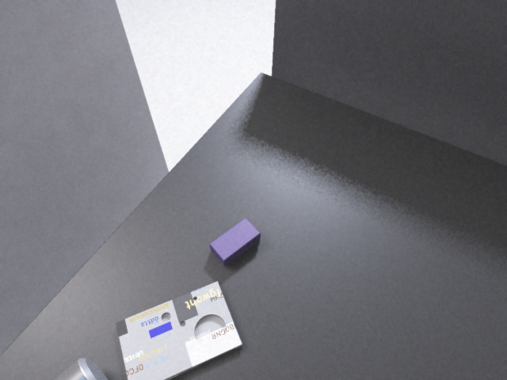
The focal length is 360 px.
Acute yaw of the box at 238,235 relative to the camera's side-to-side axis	40°
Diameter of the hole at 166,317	11 mm
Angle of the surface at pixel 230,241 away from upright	90°
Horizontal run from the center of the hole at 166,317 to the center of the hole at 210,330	53 mm
